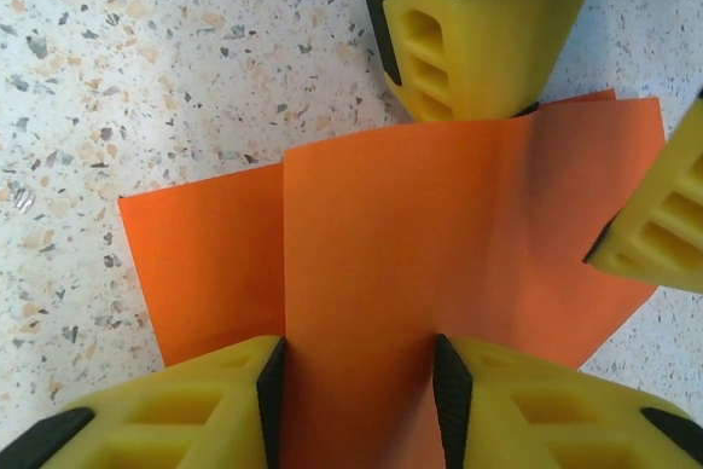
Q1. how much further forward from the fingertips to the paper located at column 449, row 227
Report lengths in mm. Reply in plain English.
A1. The gripper's remaining advance to be level with the paper located at column 449, row 227 is 25 mm.

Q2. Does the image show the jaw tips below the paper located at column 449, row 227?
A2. Yes.

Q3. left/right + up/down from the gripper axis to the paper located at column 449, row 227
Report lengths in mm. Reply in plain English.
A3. In its own frame, the gripper should go toward the paper located at column 449, row 227 by 20 mm right and 15 mm up.

